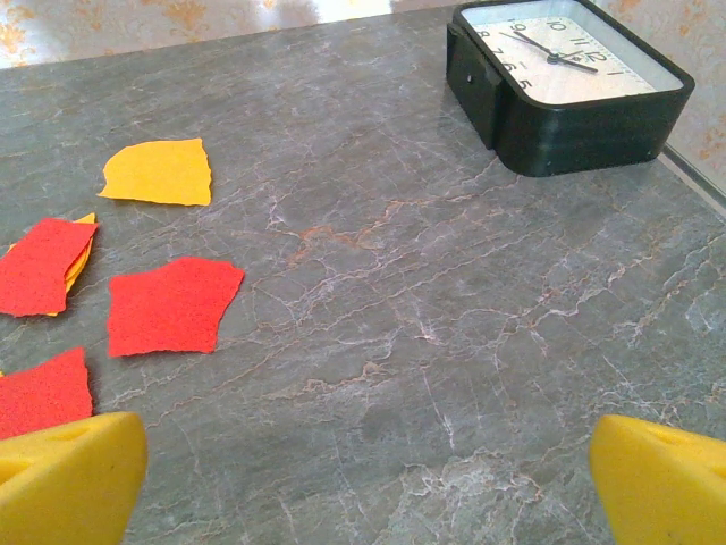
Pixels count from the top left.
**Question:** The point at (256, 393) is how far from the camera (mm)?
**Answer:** It's about 173 mm away.

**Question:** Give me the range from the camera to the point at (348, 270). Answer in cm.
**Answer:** It's about 21.1 cm away.

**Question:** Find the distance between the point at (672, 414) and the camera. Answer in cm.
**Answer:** 16.1 cm from the camera.

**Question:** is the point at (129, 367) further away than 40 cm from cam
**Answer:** No.

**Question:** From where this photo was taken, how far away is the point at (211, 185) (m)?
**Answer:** Its depth is about 0.255 m.

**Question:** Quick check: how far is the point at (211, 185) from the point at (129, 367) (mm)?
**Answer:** About 115 mm, straight-line.

